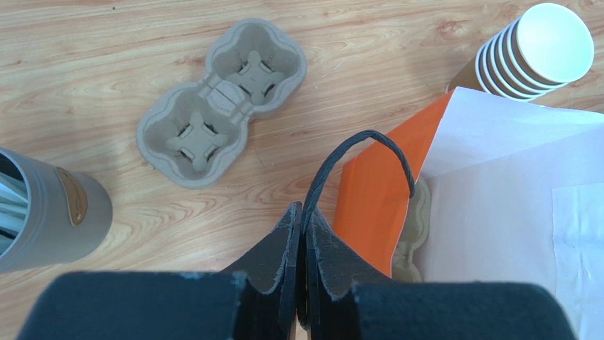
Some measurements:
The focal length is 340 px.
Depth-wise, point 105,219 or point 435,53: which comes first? Point 105,219
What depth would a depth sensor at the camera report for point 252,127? 44.6 cm
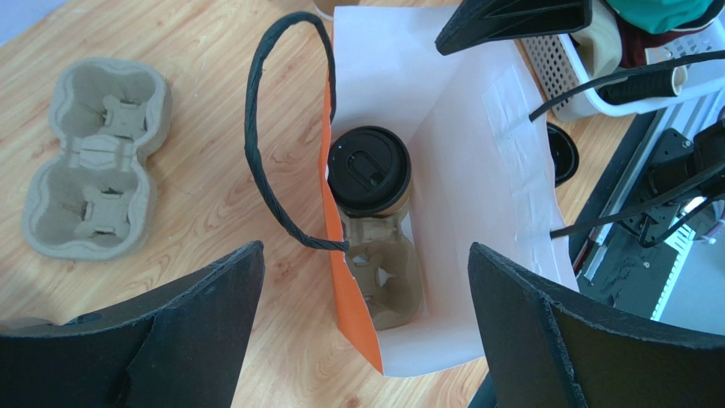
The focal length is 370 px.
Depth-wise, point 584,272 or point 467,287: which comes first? Point 467,287
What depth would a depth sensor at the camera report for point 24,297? 38.1 cm
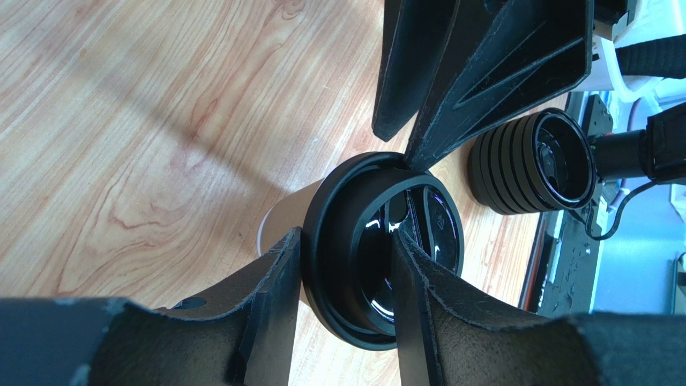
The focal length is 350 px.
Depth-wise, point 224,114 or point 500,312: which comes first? Point 500,312
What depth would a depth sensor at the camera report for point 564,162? 32.8 cm
